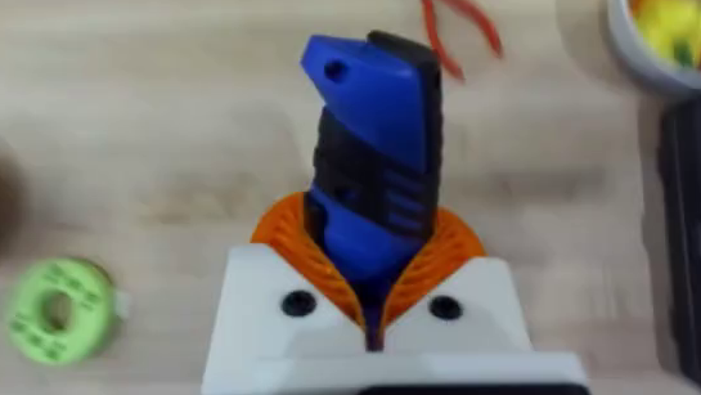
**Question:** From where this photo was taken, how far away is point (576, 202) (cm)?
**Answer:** 42.5

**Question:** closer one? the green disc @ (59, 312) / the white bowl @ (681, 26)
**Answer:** white bowl

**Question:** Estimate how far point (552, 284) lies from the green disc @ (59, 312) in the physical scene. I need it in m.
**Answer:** 0.444

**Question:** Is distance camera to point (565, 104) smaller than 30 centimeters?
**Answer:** no

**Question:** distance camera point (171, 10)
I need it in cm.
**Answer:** 44.7

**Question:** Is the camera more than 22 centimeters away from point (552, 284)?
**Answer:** yes

